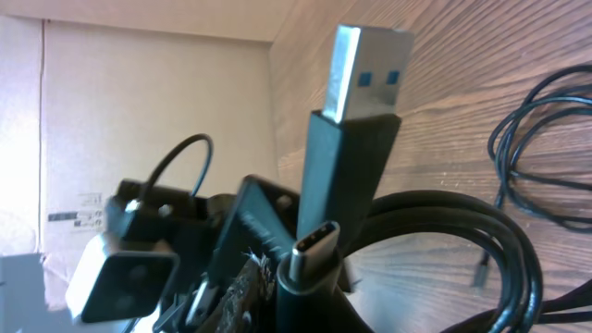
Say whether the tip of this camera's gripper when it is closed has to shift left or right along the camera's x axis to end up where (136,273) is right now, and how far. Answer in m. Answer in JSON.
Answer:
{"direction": "left", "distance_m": 0.083}

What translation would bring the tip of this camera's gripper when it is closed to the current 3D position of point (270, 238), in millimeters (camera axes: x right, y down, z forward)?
(-12, 2, 58)

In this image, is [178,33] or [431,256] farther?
[178,33]

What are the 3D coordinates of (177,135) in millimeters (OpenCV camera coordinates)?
(-346, -87, 890)

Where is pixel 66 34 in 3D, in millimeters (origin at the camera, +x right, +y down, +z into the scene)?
(-612, -351, 800)

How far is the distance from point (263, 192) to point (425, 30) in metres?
0.314

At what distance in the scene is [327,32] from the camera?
60.6cm

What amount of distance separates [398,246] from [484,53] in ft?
0.873

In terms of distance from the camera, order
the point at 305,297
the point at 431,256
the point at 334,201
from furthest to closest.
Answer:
the point at 431,256, the point at 334,201, the point at 305,297

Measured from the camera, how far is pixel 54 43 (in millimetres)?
788

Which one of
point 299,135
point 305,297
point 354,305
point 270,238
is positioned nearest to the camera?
point 305,297

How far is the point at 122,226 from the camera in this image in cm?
16.3

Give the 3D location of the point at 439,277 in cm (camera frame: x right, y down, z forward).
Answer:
(17.4, 13.5, 35.6)

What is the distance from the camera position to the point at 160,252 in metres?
0.163

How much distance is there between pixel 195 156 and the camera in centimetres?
90.6

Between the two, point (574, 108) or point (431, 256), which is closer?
point (574, 108)

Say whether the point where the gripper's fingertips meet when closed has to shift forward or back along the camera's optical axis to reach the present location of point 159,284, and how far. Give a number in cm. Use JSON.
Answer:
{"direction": "forward", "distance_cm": 7.4}

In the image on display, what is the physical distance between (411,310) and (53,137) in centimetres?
90.0

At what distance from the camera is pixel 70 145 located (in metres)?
0.780

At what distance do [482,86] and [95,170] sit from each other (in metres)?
0.880

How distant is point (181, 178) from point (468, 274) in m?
0.774

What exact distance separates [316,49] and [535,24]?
0.460 metres

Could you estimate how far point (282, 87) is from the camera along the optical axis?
90.7 centimetres

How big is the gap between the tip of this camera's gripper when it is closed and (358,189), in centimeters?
3.5

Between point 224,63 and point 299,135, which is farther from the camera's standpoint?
point 224,63

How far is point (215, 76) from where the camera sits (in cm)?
94.8

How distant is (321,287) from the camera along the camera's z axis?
0.074m
